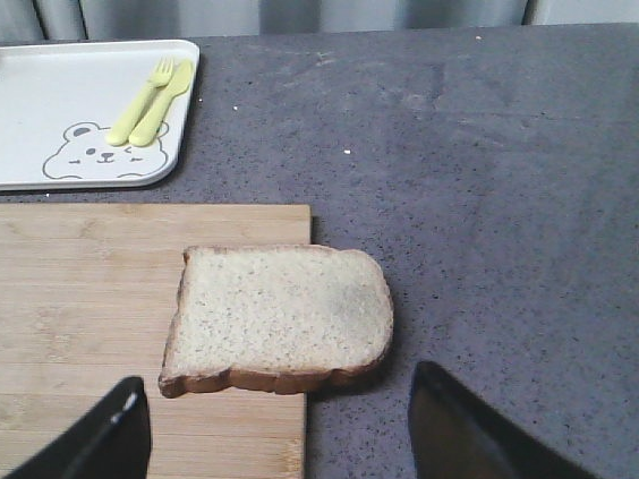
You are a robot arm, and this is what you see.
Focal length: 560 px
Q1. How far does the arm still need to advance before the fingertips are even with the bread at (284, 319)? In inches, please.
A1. 8.3

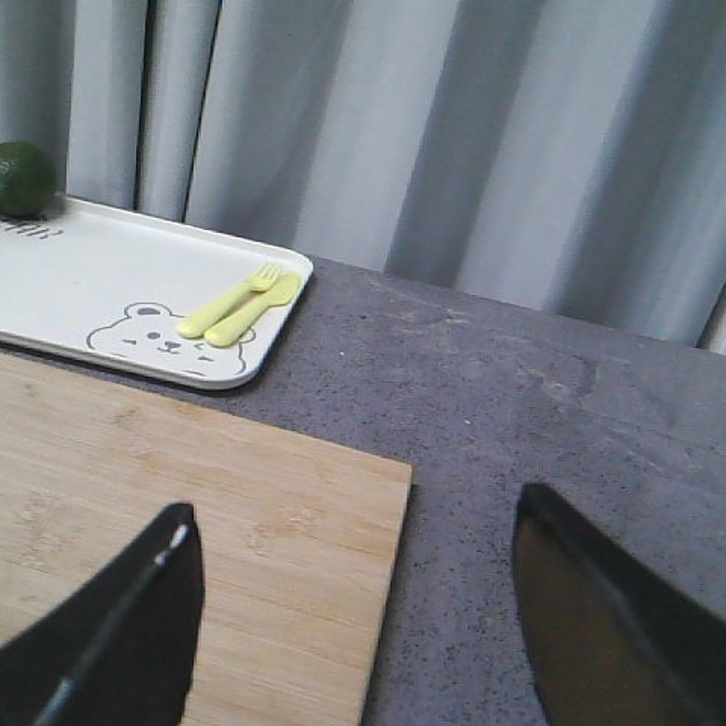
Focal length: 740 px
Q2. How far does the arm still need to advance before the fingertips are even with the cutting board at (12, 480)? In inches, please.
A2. 9.0

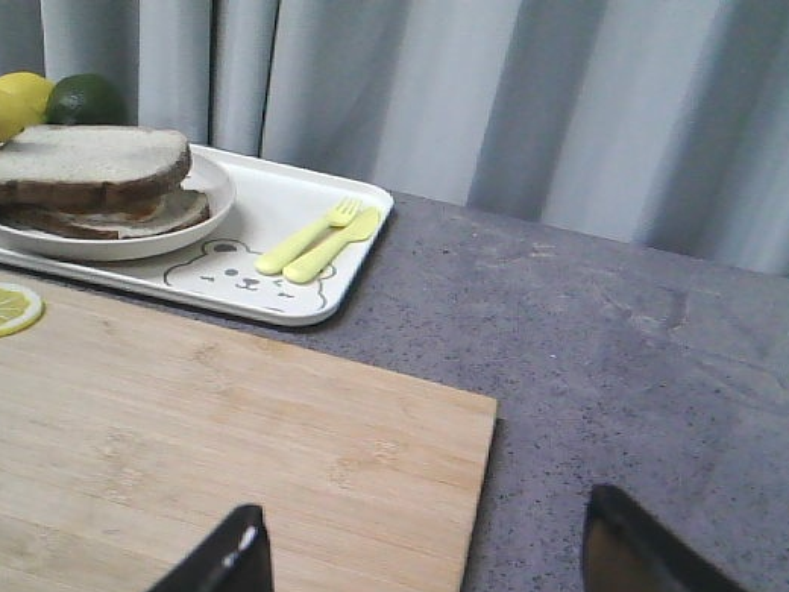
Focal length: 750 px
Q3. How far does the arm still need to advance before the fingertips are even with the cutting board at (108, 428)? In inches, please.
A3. 9.1

